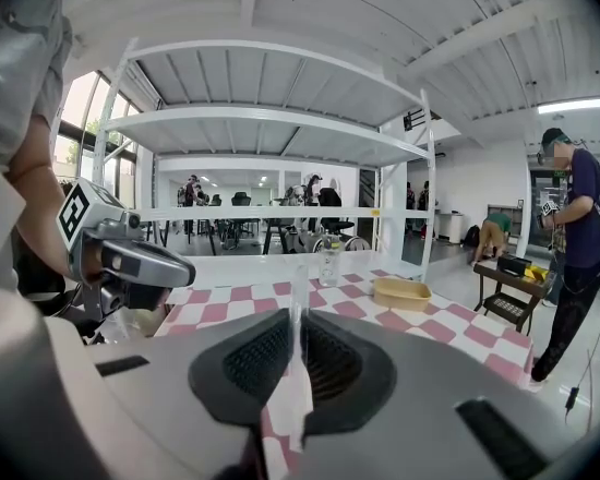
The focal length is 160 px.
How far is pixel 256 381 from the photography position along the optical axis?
0.07m

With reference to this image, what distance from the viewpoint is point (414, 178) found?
4.30 metres

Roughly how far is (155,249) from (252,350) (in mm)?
205

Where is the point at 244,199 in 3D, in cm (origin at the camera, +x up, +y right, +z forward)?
(102.7, -139.1, 396.3)

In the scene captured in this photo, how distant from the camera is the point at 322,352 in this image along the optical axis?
0.271 ft

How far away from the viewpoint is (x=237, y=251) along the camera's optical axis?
2654 millimetres

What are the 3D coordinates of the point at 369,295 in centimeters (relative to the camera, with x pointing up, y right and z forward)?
(-17.8, 22.2, 50.0)

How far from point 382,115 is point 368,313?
1.54 meters

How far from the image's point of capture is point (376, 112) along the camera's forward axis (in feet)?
3.61

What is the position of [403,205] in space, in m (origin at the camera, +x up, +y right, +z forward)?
(0.327, 1.017, 1.461)

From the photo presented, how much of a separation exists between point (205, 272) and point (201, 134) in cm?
79.4

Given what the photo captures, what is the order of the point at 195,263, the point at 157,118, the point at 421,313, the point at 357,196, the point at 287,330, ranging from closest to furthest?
the point at 287,330 < the point at 421,313 < the point at 157,118 < the point at 195,263 < the point at 357,196

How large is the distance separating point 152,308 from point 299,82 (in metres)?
1.29

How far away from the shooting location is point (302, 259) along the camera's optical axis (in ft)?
4.10

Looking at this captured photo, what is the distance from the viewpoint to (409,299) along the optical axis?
38.6 cm

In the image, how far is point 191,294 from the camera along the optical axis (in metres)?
0.46

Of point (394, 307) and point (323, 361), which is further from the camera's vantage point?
point (394, 307)

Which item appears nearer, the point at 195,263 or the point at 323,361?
the point at 323,361

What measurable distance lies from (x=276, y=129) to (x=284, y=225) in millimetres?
1453

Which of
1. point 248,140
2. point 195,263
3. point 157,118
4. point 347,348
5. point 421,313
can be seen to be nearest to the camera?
point 347,348

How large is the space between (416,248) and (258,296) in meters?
3.61

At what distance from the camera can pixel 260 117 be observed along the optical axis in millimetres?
578

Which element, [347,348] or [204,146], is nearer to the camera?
[347,348]
